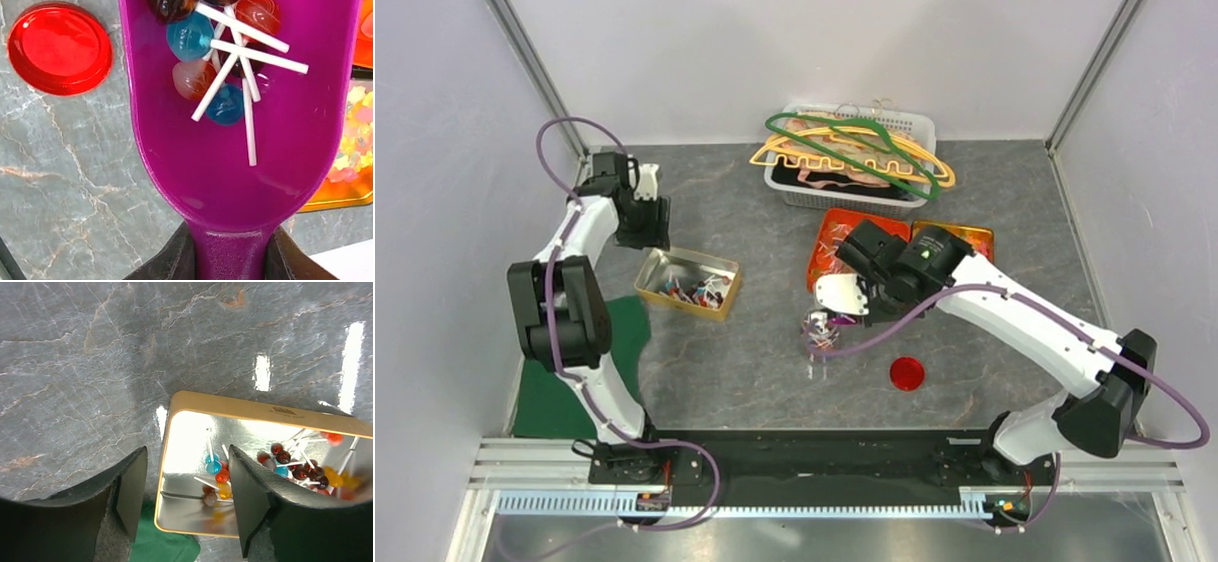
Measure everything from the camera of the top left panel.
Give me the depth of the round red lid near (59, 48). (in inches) around 11 inches
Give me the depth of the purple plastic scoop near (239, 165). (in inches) around 5 inches
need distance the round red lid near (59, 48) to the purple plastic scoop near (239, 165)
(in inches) around 8 inches
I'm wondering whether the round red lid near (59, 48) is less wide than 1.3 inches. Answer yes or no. no
